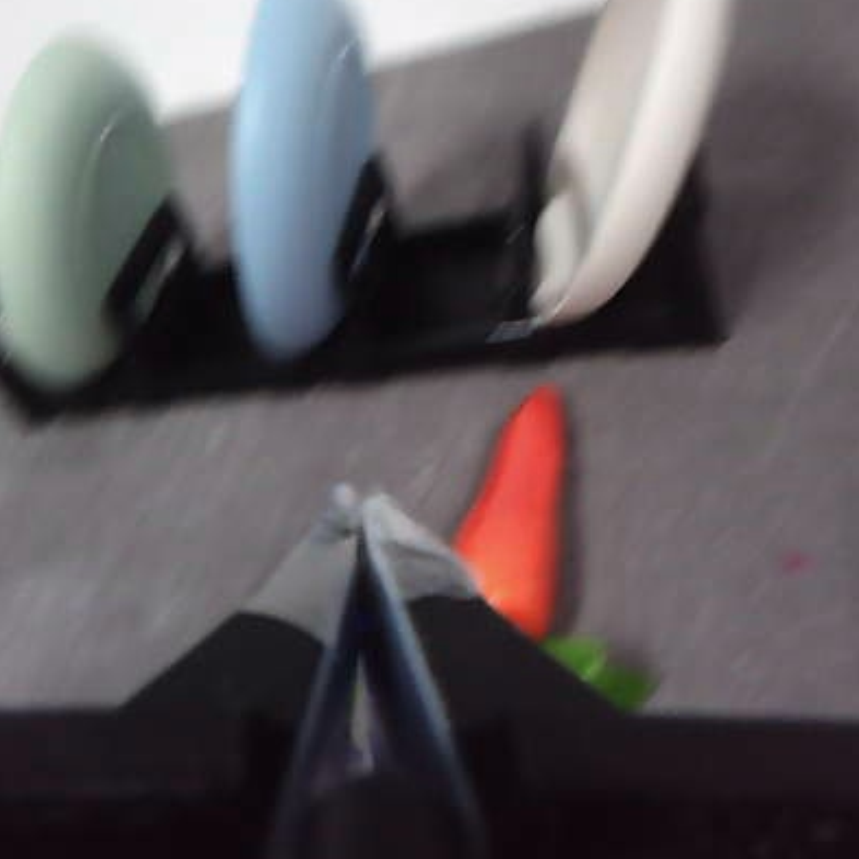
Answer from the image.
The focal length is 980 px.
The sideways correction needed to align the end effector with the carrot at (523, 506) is 0.063 m right.
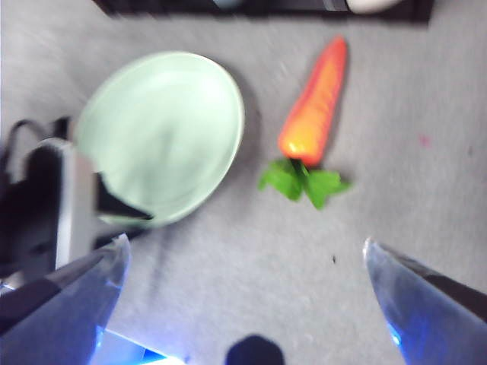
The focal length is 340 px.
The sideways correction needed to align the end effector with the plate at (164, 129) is 0.095 m left.
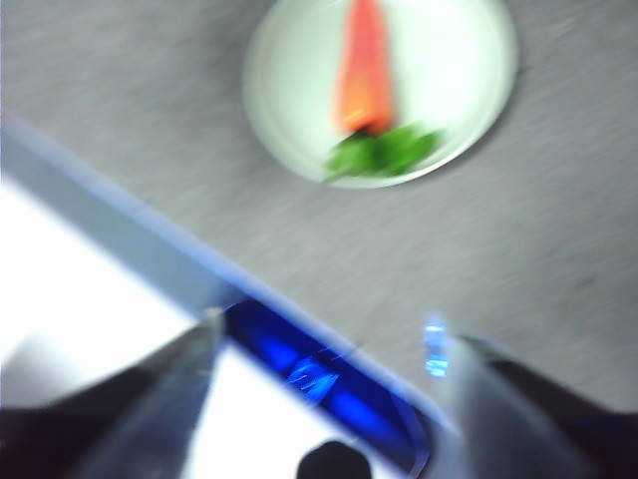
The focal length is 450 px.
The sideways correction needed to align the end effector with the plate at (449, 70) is 0.096 m right.
